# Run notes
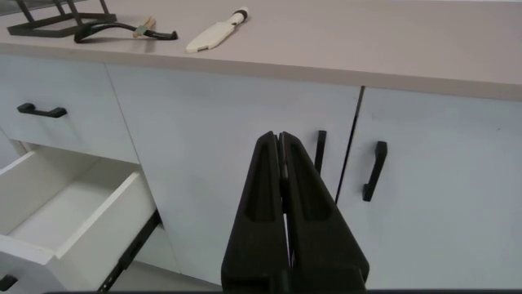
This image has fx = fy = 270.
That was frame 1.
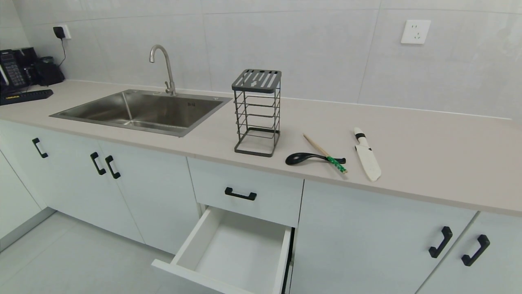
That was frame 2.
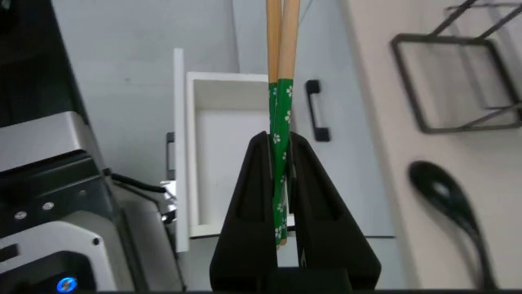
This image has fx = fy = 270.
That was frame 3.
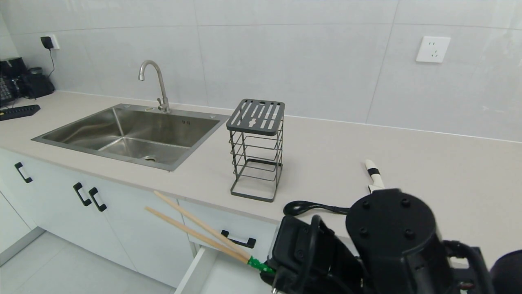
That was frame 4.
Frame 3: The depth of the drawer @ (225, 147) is 0.644m.
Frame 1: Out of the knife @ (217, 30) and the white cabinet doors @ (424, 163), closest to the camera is the white cabinet doors.
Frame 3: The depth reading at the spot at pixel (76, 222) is 0.282m.
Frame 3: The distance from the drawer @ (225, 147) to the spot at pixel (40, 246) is 0.414m.
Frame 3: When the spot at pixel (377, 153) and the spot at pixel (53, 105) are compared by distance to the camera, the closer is the spot at pixel (377, 153).
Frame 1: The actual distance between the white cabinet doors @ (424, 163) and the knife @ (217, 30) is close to 0.376m.
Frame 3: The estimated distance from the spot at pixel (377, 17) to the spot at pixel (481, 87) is 0.140m.
